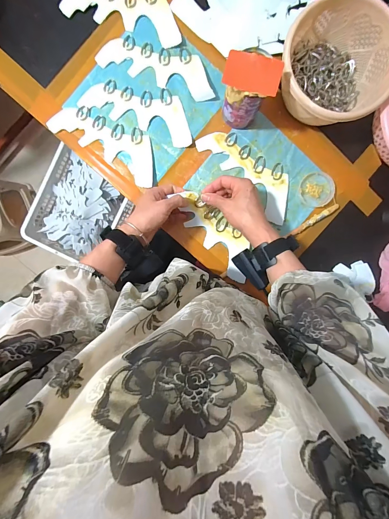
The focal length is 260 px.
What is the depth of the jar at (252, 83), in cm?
42.1
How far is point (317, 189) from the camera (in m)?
0.484
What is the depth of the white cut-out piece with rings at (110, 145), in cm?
48.4
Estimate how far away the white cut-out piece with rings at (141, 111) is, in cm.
48.1
